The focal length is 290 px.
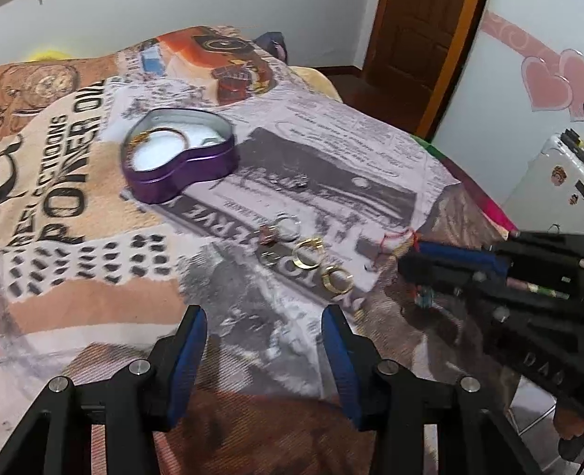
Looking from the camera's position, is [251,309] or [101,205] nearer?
[251,309]

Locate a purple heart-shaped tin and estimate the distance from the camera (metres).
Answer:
[181, 155], 0.201 metres

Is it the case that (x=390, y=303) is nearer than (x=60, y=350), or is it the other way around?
(x=60, y=350)

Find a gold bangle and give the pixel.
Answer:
(160, 137)

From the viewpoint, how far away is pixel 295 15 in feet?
4.454

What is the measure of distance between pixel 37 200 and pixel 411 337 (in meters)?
0.311

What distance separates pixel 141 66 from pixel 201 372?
2.235 feet

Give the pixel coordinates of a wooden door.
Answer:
(423, 9)

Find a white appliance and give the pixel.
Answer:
(559, 177)

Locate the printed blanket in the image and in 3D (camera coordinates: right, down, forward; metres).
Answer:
(77,266), at (-0.138, 0.019, 0.148)

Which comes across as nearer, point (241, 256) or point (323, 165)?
point (241, 256)

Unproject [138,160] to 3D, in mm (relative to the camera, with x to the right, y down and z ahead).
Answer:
(-126, -65, 209)

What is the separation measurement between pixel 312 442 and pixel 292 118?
294 millimetres

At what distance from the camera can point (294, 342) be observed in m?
0.146

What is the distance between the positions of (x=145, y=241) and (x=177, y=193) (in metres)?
0.054

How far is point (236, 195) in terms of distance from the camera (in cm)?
21.8

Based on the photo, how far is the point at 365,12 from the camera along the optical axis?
157.8 cm

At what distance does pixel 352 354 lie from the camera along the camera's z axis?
0.087 metres

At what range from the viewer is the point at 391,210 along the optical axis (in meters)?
0.216

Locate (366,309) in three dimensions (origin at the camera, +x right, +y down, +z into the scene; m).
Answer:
(0.045, 0.043, 0.165)

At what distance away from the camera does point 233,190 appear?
0.223 m

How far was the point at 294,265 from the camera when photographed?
182mm
